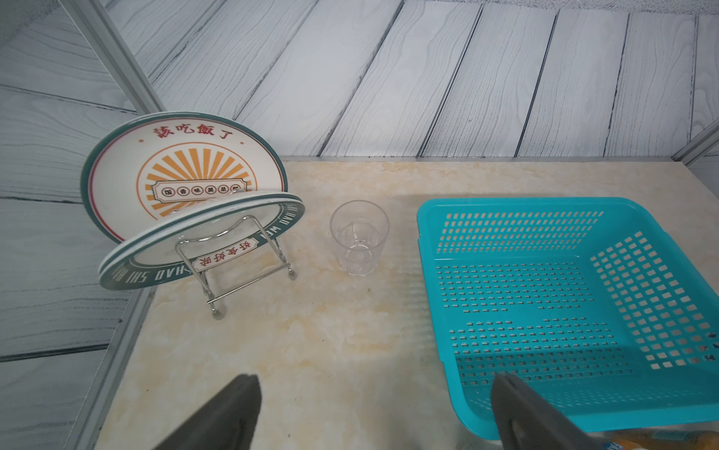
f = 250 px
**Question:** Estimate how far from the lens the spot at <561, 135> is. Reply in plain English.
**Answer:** The spot at <561, 135> lies at roughly 55.6cm from the camera.

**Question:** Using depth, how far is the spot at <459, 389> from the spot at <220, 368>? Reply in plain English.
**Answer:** A straight line from the spot at <459, 389> to the spot at <220, 368> would be 29.1cm long.

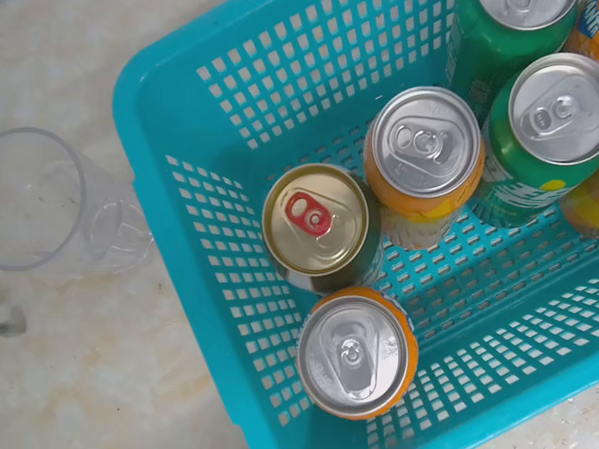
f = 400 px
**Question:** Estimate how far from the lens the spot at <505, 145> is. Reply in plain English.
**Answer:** The spot at <505, 145> lies at roughly 19.5cm from the camera.

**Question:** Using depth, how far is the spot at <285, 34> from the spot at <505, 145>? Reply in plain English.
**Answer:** A straight line from the spot at <285, 34> to the spot at <505, 145> would be 14.5cm long.

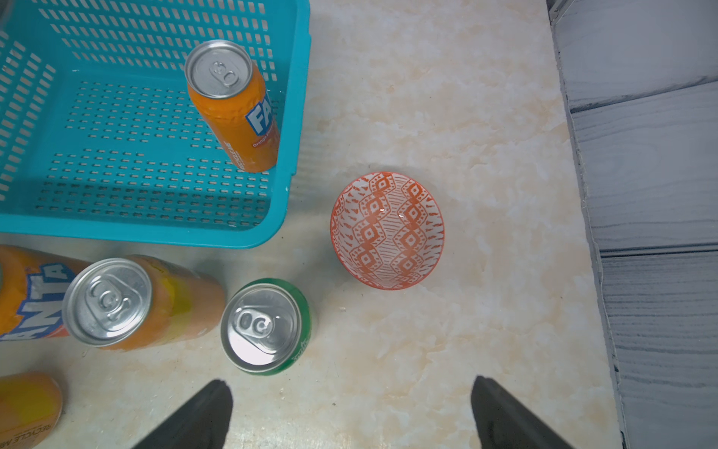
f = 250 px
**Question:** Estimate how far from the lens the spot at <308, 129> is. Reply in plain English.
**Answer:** The spot at <308, 129> lies at roughly 34.0cm from the camera.

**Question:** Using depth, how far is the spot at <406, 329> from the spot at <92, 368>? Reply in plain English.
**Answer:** A straight line from the spot at <406, 329> to the spot at <92, 368> would be 32.8cm long.

